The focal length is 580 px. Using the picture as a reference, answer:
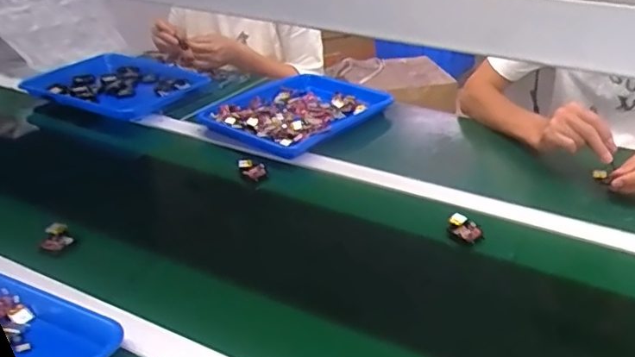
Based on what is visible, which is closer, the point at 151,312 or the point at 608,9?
the point at 608,9

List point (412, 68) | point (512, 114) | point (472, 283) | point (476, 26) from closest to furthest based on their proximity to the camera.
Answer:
point (476, 26)
point (472, 283)
point (512, 114)
point (412, 68)

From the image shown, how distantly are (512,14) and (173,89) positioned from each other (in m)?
0.964

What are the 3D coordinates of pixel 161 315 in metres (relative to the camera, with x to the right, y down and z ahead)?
(-0.172, 0.151, 0.661)

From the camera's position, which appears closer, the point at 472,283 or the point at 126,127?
the point at 472,283

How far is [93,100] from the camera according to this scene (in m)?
1.097

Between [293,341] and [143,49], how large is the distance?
42.34 inches

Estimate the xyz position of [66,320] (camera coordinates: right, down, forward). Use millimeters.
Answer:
(-272, 154, 656)

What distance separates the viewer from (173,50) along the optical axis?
1343 mm

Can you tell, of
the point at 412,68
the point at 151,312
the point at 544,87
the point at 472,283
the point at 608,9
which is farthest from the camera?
the point at 412,68

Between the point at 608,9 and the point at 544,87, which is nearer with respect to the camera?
the point at 608,9

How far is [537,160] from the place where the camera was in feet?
3.336

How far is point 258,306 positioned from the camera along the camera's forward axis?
662mm

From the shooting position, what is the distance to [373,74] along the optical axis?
272.7cm

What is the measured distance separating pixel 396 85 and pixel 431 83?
0.557ft

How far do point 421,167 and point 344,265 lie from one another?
231mm

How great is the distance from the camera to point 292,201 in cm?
94.3

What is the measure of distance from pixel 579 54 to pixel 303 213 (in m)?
0.667

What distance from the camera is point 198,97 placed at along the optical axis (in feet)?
3.971

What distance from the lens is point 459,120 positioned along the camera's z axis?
113.9 cm

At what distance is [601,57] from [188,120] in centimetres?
88.1

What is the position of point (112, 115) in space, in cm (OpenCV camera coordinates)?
(-37.4, -11.5, 108.9)

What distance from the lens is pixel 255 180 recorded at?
942 millimetres
